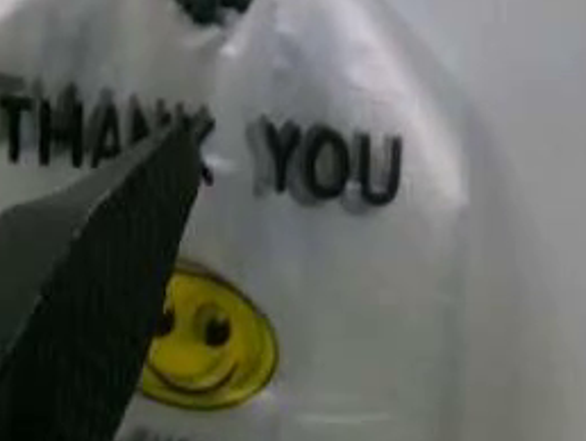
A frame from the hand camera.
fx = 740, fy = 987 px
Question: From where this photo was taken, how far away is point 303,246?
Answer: 429 mm

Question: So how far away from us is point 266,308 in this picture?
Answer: 437 mm

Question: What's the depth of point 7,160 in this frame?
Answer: 466 mm

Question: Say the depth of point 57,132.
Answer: 463 mm

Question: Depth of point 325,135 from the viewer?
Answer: 422 mm

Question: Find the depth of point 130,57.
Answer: 453 mm

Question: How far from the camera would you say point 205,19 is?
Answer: 437 mm

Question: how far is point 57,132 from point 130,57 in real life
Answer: 54 mm

